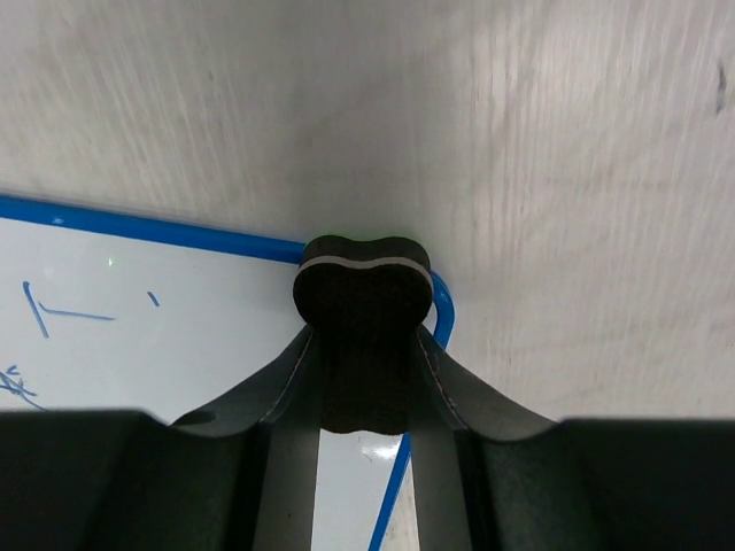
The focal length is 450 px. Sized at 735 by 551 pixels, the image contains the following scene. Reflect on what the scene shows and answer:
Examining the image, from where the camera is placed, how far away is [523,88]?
11.8cm

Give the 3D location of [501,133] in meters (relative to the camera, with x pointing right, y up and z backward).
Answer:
(0.037, 0.041, -0.124)

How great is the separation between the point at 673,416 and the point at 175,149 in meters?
0.21

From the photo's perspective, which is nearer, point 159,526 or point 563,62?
point 159,526

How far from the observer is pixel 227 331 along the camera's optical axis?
0.17 meters

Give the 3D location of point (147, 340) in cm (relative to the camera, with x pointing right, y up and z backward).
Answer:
(-8.4, -2.2, -16.8)

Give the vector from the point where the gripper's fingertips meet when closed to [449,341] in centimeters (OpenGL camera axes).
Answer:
(3.1, -0.4, -1.5)

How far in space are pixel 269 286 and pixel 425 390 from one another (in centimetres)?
8.1

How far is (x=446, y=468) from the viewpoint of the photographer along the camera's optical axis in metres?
0.06

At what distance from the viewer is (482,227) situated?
140 millimetres

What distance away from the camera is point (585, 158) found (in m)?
0.13

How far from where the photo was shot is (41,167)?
0.14m

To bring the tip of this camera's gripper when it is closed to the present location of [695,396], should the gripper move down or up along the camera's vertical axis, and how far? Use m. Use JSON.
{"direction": "down", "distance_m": 0.027}

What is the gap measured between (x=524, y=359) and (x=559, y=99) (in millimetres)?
91

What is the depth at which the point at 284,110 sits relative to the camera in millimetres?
124

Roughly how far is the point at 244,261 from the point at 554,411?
0.13 meters

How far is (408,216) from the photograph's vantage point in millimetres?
138

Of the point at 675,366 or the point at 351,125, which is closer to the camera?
the point at 351,125

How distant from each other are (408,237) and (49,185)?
0.371 feet

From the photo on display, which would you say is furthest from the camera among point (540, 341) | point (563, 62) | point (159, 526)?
point (540, 341)

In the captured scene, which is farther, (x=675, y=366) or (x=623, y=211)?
(x=675, y=366)

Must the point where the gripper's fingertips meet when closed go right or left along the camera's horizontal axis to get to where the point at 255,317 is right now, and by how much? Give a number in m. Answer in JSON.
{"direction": "left", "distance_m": 0.039}

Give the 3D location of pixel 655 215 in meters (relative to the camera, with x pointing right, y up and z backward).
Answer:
(0.087, 0.020, -0.135)

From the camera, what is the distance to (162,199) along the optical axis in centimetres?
13.9

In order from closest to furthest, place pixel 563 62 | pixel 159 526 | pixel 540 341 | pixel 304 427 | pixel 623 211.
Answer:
pixel 159 526, pixel 304 427, pixel 563 62, pixel 623 211, pixel 540 341

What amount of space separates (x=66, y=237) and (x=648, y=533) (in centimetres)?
17.0

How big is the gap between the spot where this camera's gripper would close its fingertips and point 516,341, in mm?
56
